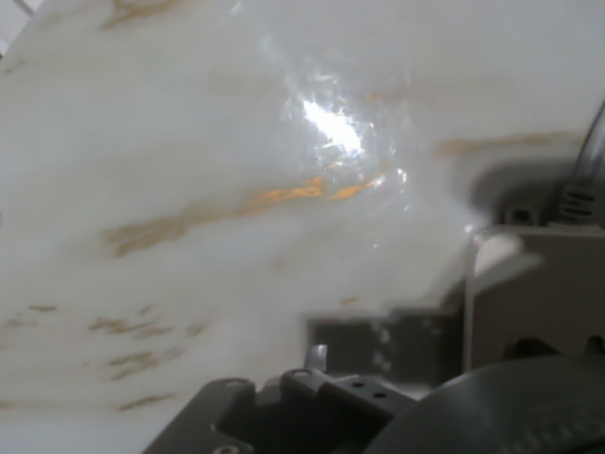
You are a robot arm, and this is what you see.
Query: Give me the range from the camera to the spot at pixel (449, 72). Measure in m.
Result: 0.227 m
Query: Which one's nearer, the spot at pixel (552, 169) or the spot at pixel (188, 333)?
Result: the spot at pixel (552, 169)
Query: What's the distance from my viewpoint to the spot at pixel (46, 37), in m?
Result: 0.254 m
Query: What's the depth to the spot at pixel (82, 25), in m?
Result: 0.251 m
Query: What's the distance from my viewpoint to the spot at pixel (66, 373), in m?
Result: 0.271 m
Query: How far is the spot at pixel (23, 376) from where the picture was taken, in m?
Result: 0.275 m
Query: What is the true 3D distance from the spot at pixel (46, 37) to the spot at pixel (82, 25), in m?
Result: 0.018 m
